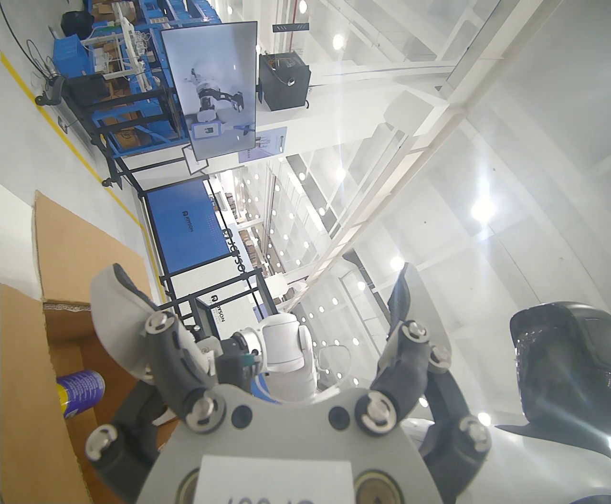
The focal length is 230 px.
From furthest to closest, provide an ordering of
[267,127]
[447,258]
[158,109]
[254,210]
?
[254,210] → [447,258] → [267,127] → [158,109]

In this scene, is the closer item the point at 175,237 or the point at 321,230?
the point at 175,237

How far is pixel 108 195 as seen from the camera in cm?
243.6

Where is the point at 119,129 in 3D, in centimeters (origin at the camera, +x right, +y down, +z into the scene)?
(-190.4, -139.8, 239.1)

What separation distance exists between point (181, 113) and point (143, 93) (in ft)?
1.204

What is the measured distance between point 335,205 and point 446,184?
2.341 meters

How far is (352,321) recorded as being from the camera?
604.0cm

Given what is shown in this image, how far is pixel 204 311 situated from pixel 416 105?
4559 millimetres

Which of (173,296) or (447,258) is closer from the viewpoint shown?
(173,296)

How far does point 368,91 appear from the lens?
3.543 metres

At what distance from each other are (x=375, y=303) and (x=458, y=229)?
8.019 feet

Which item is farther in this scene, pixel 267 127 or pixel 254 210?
pixel 254 210

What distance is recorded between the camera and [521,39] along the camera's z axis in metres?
2.812

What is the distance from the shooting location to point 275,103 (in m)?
3.310

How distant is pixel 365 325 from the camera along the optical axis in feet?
18.993

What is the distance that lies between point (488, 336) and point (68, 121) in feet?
22.627

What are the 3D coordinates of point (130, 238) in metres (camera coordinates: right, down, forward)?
(-1.927, -0.211, 2.663)

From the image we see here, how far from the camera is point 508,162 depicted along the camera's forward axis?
3553 mm

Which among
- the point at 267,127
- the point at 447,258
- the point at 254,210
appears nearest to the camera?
the point at 267,127

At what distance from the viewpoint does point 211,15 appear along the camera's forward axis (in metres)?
3.330

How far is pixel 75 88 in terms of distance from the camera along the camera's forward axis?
1803 millimetres

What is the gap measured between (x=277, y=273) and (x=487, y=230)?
15.275ft

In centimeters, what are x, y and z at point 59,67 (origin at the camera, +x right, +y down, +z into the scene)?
(-233.5, -189.8, 198.4)
